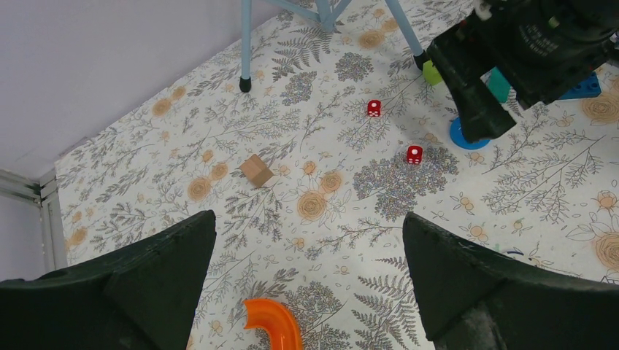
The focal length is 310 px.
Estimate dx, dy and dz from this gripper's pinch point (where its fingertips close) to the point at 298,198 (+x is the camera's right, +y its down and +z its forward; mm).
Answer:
(-14, 9, 276)

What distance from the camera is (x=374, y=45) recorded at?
19.52 inches

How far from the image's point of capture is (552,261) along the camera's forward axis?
321 mm

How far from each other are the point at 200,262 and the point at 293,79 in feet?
1.416

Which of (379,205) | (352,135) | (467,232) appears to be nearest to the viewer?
(467,232)

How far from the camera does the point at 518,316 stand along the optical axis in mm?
65

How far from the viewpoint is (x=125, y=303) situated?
78mm

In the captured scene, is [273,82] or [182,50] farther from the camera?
[182,50]

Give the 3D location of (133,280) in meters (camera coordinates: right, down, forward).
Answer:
(-0.047, 0.027, 0.082)

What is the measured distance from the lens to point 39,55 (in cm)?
46.1

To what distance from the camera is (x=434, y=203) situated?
37.5cm

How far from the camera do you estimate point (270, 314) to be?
0.361m

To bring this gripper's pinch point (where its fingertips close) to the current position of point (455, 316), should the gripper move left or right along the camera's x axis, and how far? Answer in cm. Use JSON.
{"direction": "right", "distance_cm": 4.5}

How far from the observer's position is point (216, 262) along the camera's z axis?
42.2 centimetres

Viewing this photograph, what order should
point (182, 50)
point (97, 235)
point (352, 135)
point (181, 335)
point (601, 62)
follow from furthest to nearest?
1. point (182, 50)
2. point (97, 235)
3. point (352, 135)
4. point (601, 62)
5. point (181, 335)

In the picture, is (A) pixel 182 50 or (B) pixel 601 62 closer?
(B) pixel 601 62

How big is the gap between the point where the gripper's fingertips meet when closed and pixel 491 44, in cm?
22.1

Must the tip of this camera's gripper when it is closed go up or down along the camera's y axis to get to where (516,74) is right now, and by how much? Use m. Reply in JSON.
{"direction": "up", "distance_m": 0.101}

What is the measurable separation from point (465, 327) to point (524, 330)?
2.7 centimetres

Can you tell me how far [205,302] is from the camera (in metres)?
0.404

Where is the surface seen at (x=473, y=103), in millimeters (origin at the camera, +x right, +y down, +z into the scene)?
(142, -65, 273)

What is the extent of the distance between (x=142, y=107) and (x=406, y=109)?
0.475 meters

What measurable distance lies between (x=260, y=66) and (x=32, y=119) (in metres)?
0.394

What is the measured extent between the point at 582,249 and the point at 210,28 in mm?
621

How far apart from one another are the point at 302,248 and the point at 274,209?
0.069 meters

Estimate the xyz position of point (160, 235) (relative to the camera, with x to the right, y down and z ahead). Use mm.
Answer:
(-52, 20, 108)

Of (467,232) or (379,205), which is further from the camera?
(379,205)
